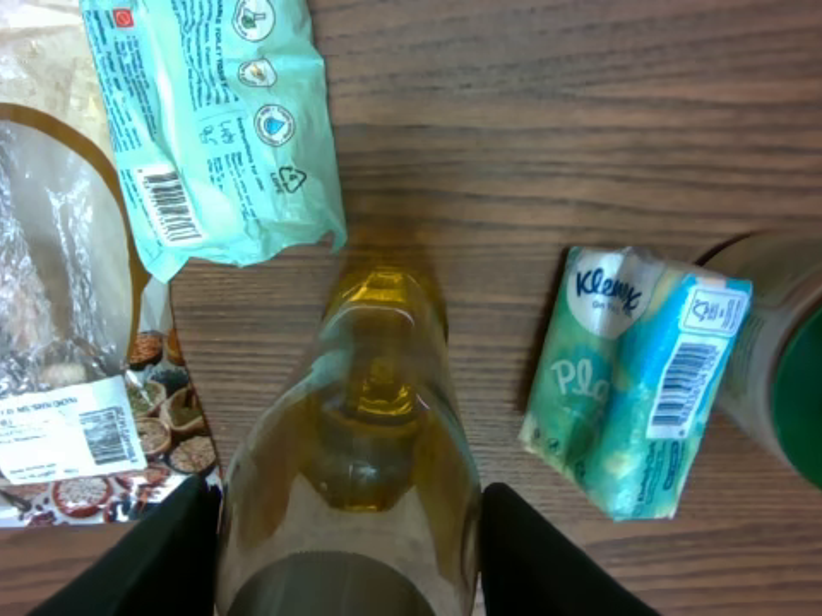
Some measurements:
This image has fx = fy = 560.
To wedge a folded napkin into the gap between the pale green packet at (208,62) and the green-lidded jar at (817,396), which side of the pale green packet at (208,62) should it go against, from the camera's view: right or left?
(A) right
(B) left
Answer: A
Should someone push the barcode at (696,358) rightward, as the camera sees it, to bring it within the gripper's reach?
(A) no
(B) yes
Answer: A
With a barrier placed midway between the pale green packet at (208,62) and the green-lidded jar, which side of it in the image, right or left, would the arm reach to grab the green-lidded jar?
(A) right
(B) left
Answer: A
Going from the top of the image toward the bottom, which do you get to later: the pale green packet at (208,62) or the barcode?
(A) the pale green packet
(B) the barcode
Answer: B
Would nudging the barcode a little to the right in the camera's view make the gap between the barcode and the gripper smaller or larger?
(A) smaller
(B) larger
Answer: B
